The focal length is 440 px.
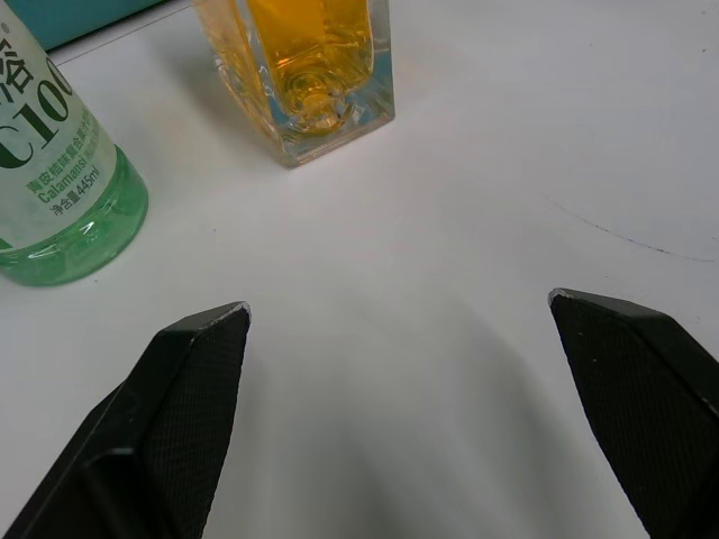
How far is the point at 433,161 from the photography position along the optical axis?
0.589 feet

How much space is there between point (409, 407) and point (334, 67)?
4.60 inches

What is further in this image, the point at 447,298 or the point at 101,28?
the point at 101,28

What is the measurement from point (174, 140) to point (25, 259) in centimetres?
8.2

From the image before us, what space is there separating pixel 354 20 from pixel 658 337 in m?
0.131

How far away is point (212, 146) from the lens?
7.76 inches

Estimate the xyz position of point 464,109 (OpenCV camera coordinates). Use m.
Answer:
(0.046, -0.068, 0.194)

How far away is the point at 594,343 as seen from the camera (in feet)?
0.274

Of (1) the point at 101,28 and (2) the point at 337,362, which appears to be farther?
(1) the point at 101,28

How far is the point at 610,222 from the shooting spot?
152 millimetres

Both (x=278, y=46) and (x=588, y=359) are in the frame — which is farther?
(x=278, y=46)

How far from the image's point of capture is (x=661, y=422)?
6.5 cm

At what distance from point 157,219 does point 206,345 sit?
12.1 cm

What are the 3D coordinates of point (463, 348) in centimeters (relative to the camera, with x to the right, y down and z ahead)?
(3.1, 2.5, 13.2)

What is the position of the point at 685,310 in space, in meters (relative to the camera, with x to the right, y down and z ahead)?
(0.097, 0.013, 0.131)

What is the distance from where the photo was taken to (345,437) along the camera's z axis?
12.2 cm

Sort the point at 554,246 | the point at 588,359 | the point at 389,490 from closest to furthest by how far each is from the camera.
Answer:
the point at 588,359, the point at 389,490, the point at 554,246

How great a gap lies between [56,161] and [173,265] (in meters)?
0.050

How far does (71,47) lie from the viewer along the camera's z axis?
0.248m

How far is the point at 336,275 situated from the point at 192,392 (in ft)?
0.286

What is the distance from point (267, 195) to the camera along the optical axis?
17.8cm

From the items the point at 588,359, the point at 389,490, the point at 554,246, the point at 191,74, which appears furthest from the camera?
the point at 191,74

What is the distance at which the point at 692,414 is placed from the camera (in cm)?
6.0
